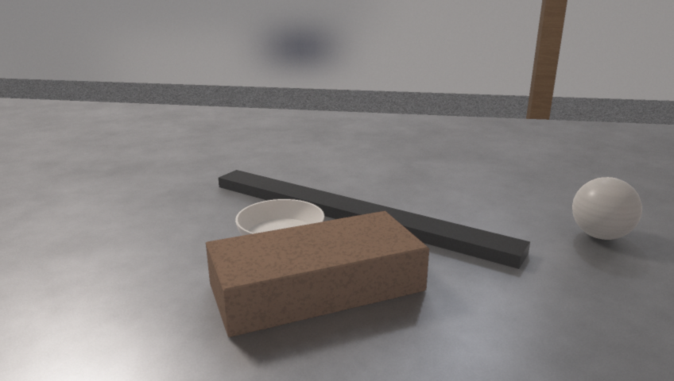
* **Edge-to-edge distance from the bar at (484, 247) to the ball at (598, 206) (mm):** 44 mm
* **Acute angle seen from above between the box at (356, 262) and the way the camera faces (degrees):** 68°
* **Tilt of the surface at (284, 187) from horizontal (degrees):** 0°
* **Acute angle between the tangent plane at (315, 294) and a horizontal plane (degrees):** 90°
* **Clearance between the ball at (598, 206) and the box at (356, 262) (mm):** 128 mm
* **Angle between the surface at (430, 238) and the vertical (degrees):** 0°
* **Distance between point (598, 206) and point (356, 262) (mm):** 176 mm
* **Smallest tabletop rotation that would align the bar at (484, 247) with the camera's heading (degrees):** 57°
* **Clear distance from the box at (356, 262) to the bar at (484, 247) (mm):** 23 mm
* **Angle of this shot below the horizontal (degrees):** 22°
